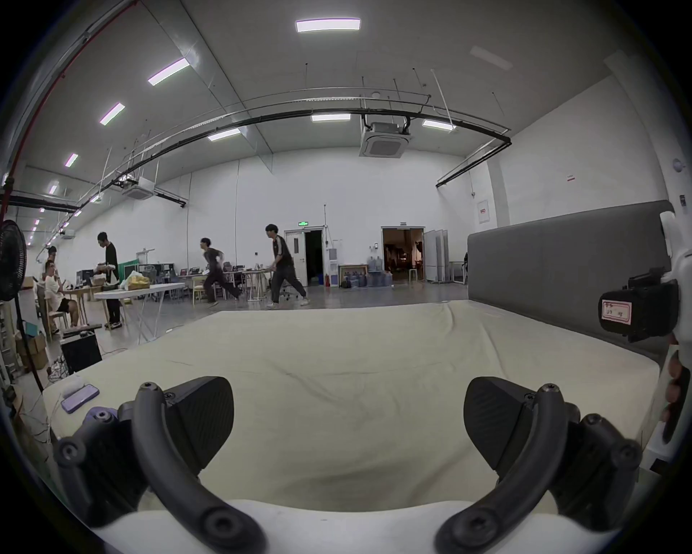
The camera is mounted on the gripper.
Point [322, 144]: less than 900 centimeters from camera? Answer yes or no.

Yes

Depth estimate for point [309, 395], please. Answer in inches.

About 17.7 inches.

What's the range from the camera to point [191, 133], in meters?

I'd say 3.981 meters.

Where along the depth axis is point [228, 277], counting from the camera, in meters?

5.091 meters or so.

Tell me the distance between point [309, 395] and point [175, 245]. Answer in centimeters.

They're about 967.4 centimeters apart.

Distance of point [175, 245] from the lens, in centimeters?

Looks like 671.7 centimeters.

